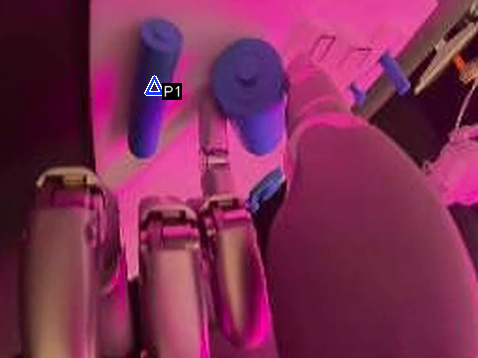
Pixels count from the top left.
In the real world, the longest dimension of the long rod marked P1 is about 48 millimetres.
